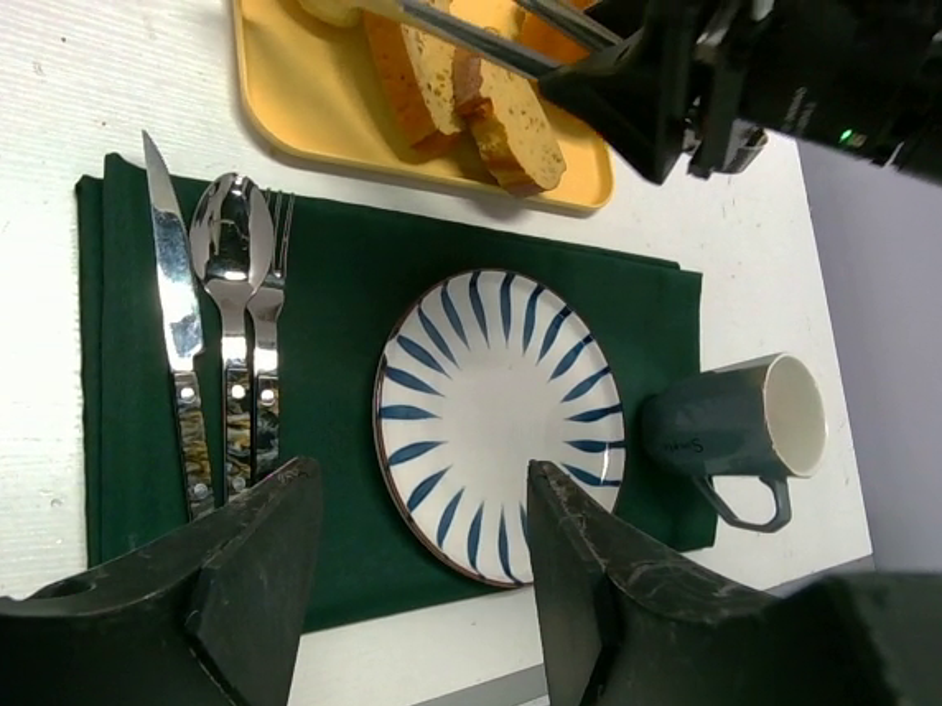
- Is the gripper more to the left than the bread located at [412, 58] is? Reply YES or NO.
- NO.
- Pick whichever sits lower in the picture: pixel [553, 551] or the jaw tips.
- Pixel [553, 551].
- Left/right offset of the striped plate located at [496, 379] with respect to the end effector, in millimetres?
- Right by 37 millimetres.
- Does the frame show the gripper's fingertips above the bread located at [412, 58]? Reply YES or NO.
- NO.
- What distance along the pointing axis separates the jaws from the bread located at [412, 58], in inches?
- Approx. 12.3 inches.
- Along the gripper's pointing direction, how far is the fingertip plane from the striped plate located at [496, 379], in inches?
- Approx. 7.8 inches.
